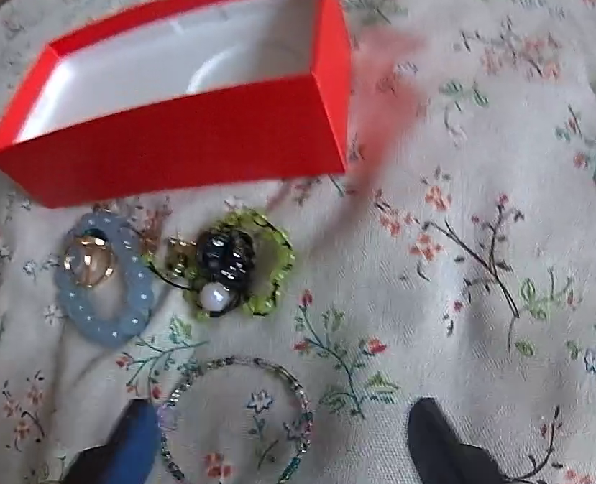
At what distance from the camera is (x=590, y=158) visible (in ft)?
0.505

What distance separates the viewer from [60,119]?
0.215m

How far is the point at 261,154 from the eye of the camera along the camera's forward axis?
180mm

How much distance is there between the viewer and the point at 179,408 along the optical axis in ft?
0.535

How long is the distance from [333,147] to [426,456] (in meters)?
0.120

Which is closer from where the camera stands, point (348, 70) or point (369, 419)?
point (369, 419)

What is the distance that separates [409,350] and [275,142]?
0.094 meters

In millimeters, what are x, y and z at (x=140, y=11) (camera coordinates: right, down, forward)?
(-85, -131, 212)

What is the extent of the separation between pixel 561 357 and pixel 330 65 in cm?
13.6

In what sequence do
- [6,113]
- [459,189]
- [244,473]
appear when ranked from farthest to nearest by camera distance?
[6,113] → [459,189] → [244,473]

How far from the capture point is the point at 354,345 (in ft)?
0.505

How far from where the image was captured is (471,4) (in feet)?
0.686

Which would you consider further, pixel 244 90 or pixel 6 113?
pixel 6 113

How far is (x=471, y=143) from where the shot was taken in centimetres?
17.0

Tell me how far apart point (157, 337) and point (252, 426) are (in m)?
0.060

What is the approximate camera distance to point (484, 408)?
5.07 inches

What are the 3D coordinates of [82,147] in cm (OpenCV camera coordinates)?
(-9.8, -4.6, 18.3)
